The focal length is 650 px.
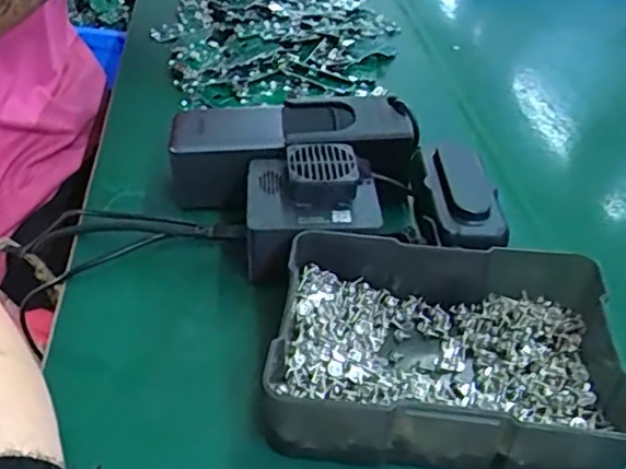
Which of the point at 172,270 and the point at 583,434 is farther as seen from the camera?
the point at 172,270

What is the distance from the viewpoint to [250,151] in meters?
0.41

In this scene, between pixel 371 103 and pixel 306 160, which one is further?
pixel 371 103

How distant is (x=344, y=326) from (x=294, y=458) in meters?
0.07

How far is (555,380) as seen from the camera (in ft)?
1.07

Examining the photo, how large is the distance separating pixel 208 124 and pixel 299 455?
235 mm

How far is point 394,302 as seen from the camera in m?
0.37

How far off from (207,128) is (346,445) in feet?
0.78

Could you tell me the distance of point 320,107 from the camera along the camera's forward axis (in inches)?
17.87

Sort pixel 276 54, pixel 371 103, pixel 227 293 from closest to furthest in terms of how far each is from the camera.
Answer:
pixel 227 293
pixel 371 103
pixel 276 54

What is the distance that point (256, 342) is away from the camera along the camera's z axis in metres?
0.36

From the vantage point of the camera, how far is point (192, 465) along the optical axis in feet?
1.00

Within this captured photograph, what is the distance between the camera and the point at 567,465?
280 millimetres

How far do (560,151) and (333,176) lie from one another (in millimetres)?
857

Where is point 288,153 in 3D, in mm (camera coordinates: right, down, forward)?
(-15, -50, 406)

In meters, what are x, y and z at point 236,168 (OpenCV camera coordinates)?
(-0.049, -0.042, 0.423)

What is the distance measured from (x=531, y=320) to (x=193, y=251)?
0.20m

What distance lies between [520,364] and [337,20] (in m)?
0.45

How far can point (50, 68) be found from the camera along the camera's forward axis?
674 millimetres

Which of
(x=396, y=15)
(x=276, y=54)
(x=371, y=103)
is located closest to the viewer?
(x=371, y=103)

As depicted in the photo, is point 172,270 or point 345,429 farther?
point 172,270

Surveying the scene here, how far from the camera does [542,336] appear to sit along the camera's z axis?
0.35 metres

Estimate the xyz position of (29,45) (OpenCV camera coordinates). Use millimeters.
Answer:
(-276, -184, 633)
